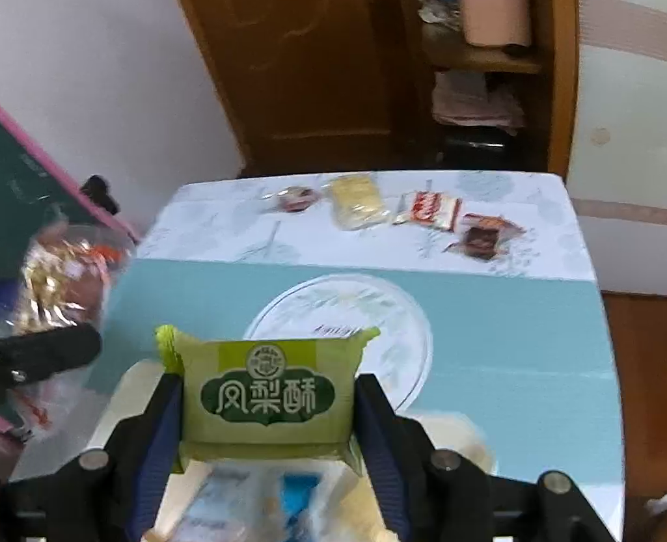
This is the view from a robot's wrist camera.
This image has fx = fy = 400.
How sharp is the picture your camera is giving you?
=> It is a little soft and grainy, but the main objects are still recognisable.
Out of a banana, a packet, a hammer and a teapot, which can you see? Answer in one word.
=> Packet
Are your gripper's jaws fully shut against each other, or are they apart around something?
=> They are apart, holding a green packet between them.
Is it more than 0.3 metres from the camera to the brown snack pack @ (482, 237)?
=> yes
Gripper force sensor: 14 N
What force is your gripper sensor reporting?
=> 14 N
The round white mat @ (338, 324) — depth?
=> 0.424 metres
